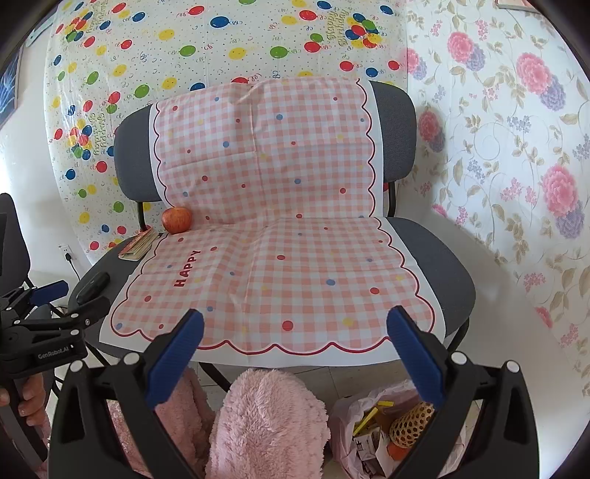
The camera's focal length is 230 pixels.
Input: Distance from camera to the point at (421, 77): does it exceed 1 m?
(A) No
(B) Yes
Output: (A)
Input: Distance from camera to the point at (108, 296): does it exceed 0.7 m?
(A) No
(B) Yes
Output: (A)
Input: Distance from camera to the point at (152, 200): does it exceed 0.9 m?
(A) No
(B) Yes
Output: (A)
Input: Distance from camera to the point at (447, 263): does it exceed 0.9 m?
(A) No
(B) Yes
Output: (A)
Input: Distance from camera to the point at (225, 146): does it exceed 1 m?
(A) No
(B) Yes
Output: (A)
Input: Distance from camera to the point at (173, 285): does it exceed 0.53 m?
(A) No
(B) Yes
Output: (A)
